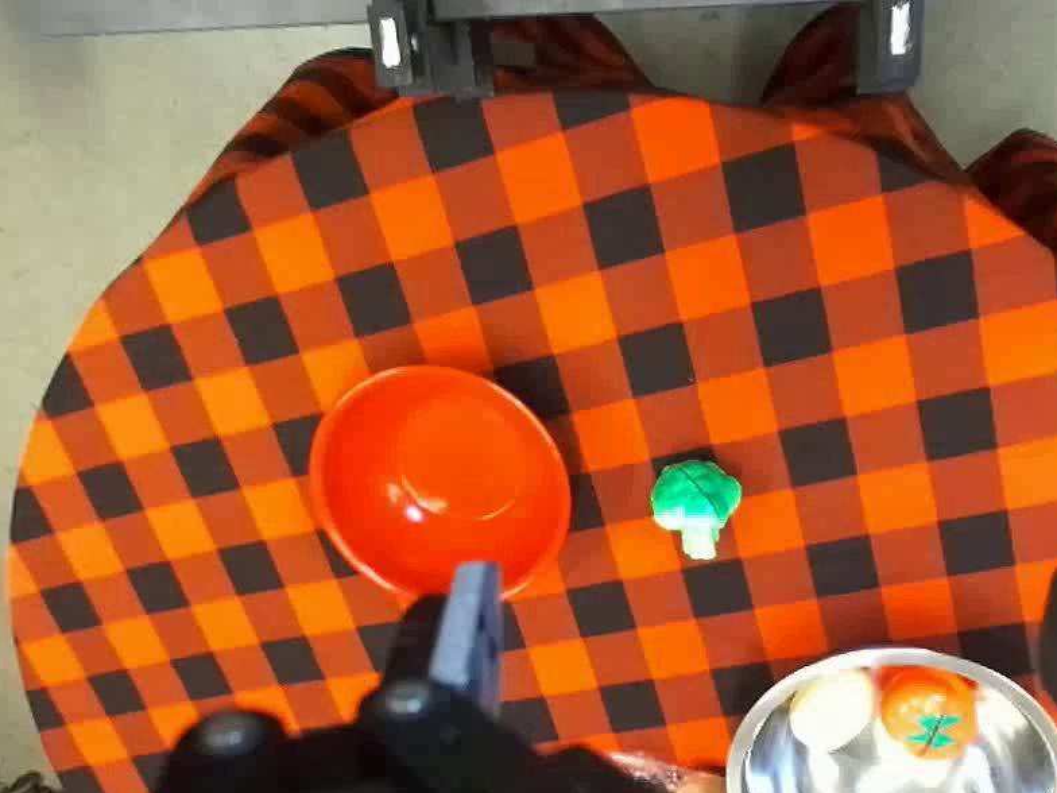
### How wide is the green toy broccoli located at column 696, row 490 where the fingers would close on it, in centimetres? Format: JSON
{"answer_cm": 4.9}

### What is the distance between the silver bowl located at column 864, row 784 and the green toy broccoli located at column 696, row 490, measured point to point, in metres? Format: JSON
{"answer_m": 0.257}

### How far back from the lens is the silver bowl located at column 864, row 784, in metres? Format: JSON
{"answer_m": 0.680}

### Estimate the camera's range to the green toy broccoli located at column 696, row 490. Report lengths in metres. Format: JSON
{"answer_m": 0.585}

